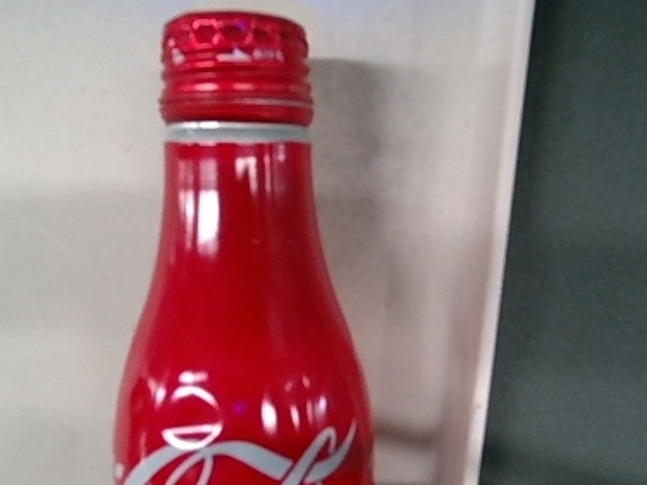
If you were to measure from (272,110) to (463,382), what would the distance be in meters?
0.08

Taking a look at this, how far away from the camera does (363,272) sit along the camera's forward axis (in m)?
0.16

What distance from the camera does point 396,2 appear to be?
0.15 m

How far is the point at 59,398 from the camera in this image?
175 millimetres

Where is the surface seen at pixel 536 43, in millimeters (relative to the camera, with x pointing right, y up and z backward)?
(48, 45, -152)

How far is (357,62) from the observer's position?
15.7 cm

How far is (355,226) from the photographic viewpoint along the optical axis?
16.0cm

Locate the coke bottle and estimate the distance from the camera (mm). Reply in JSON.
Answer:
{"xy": [243, 446], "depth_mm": 113}

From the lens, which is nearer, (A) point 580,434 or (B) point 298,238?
(B) point 298,238

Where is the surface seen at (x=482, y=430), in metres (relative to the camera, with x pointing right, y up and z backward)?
(0.039, -0.046, -0.158)

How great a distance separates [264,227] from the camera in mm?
121

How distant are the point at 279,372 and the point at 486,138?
7.5cm

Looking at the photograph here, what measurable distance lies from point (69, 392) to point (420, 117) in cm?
11.4

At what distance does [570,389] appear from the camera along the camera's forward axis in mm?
157

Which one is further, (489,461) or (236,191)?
(489,461)

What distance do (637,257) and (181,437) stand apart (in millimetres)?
109

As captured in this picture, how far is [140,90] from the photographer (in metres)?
0.17

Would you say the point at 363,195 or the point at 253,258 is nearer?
the point at 253,258
